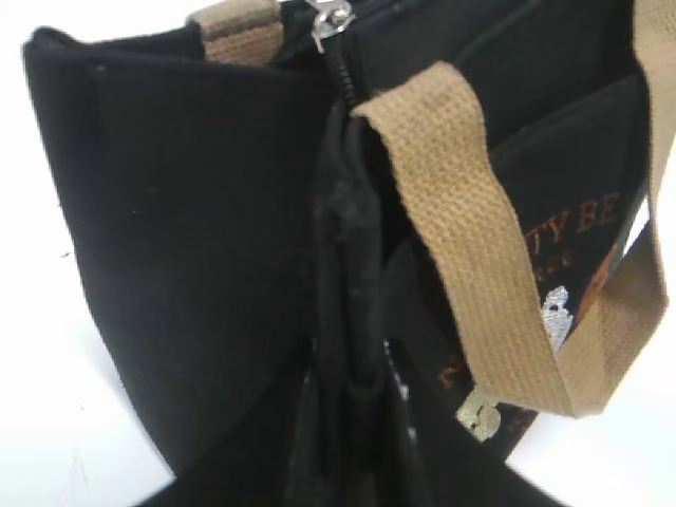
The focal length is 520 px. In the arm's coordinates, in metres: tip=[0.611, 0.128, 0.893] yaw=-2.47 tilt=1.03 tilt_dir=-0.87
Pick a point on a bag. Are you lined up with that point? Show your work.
Bag: at (351, 216)
Spot straight below the gripper: (350, 379)
Offset right in the picture ~ 0.002 m
Offset up in the picture ~ 0.006 m
Picture right, in the arm's axes = (cos(yaw), sin(yaw)) = (cos(-2.47), sin(-2.47)) = (-0.783, -0.622)
Picture up, in the arm's axes = (-sin(yaw), cos(yaw)) = (0.622, -0.783)
Move = offset right * picture right + offset up * picture up = 0.002 * (-0.783, -0.622) + 0.006 * (0.622, -0.783) = (0.002, -0.006) m
Goal = tip + move = (0.611, 0.128) + (0.002, -0.006) = (0.613, 0.122) m
Length of the move = sqrt(0.002**2 + (-0.006)**2) = 0.006 m
Lined up (within 0.02 m)? 0.006 < 0.02, so yes
